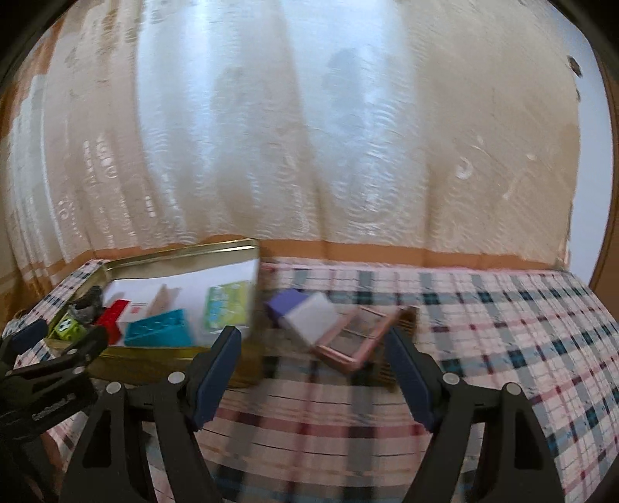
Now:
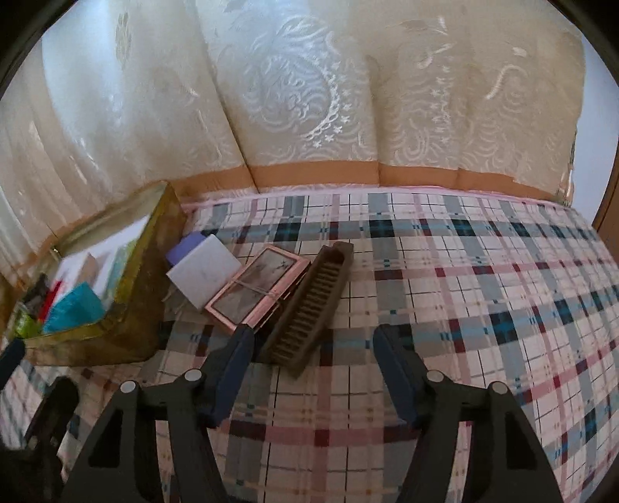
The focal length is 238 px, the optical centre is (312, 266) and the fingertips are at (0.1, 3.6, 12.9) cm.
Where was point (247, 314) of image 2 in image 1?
[356, 350]
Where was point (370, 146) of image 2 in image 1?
[421, 236]
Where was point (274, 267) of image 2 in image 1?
[369, 321]
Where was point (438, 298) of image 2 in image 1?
[473, 342]
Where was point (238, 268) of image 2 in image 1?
[339, 320]
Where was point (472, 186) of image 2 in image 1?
[490, 265]
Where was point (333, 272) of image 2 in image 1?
[410, 326]
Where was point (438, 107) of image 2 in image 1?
[471, 207]
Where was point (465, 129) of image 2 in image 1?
[488, 222]
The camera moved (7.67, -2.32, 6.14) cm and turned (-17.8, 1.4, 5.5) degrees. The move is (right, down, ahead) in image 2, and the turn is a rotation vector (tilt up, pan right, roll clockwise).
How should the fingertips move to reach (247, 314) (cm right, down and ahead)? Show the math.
Same point in image 1: (356, 350)
Lens distortion: small
With the camera's turn undone = (356, 350) rotated by (17.8, -1.4, -5.5) degrees = (352, 269)
Shift in x = 352 - 247 = 105 px
Pixels from centre = 352 - 312 = 40 px
Depth = (focal length * move right - pixels from centre * move ahead) / shift = (238 * 7.67 - 40 * 6.14) / 105 = (1825.46 - 245.6) / 105 = 1579.86 / 105 = 15.0 cm
Right of the camera: about -4.3 cm
Down from the camera: about 3.2 cm
Offset = (right, down, depth) - fingertips = (-4.3, 3.2, 15.0) - (0.1, 3.6, 12.9) = (-4.4, -0.4, 2.1) cm
Between the fingers? no
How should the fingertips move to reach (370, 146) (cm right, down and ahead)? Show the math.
Same point in image 1: (421, 236)
Lens distortion: too large to triangulate
Depth by eye: about 22.3 cm
Right of the camera: about 6.1 cm
Down from the camera: about -12.6 cm
Offset = (right, down, depth) - fingertips = (6.1, -12.6, 22.3) - (0.1, 3.6, 12.9) = (6.0, -16.2, 9.4) cm
Between the fingers? no
